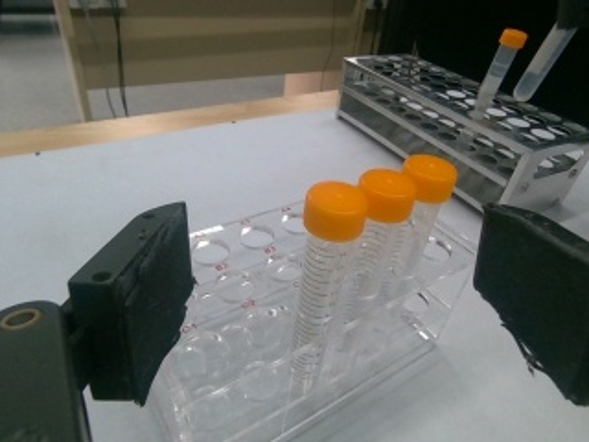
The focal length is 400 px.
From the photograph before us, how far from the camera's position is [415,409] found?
0.204m

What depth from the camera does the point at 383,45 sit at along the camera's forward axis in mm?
1511

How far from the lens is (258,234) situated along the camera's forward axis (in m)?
0.196

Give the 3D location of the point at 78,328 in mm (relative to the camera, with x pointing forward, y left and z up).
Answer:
(65, 35, -18)

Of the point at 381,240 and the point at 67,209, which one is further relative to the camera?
the point at 67,209

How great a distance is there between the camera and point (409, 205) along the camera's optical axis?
140 mm

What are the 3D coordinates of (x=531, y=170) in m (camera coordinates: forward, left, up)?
(0.309, -0.183, 0.039)

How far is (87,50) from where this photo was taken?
135.5cm

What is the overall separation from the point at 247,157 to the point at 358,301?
0.861 ft

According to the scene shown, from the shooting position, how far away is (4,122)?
1.916m

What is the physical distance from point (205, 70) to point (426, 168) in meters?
1.593

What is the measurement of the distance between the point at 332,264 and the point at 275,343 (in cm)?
3.7

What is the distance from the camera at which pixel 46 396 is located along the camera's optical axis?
4.6 cm

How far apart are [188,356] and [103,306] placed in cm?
8.2

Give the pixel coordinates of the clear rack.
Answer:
(271,367)

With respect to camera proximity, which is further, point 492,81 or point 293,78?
point 293,78

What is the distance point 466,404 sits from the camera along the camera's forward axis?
20.9 cm

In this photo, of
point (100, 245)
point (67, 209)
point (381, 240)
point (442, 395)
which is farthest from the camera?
point (67, 209)
